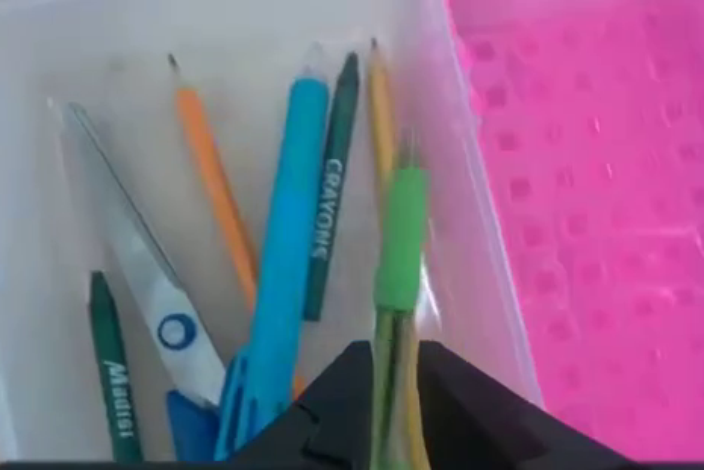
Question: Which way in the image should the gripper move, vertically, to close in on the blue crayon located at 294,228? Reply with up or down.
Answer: up

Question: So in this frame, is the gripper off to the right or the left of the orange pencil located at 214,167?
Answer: right

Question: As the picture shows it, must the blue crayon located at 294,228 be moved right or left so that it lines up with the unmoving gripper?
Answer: right

